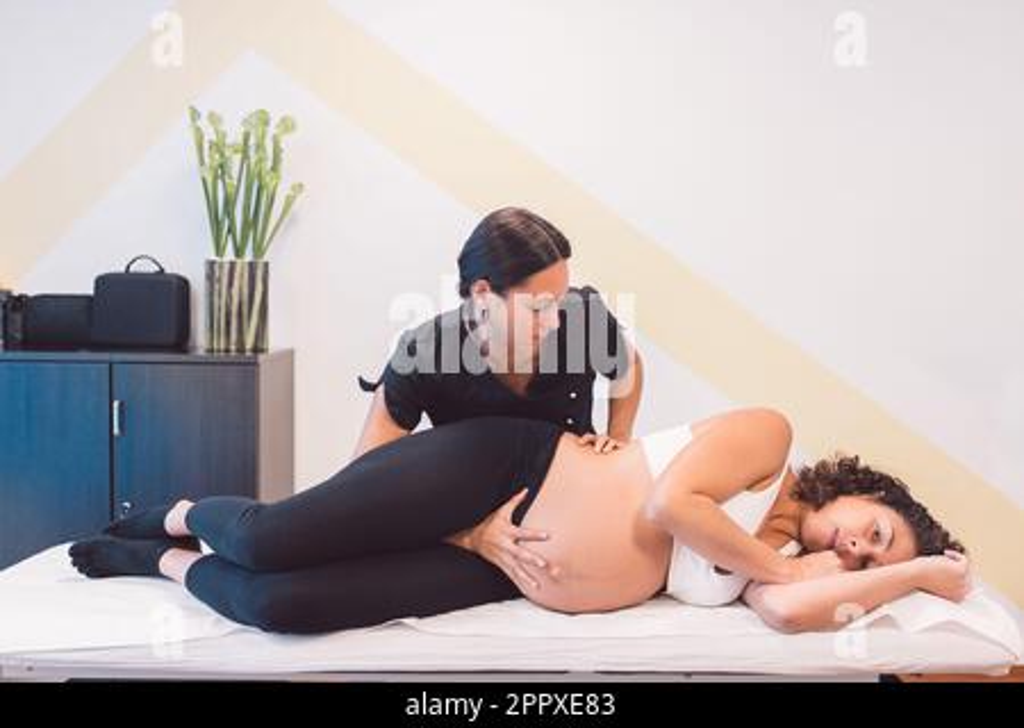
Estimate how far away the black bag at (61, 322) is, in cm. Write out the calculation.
Endpoints: (21, 322), (91, 322)
Real span ≈ 18.5 cm
Apparent span = 91 − 21 = 70 px
Focal length ≈ 1010 px
Depth = focal length × real span ÷ apparent span = 1010 × 18.5 ÷ 70 = 266.9 cm
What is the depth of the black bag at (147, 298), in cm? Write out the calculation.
Endpoints: (92, 303), (190, 303)
Real span ≈ 25.9 cm
Apparent span = 190 − 92 = 98 px
Depth = focal length × real span ÷ apparent span = 1010 × 25.9 ÷ 98 = 266.9 cm
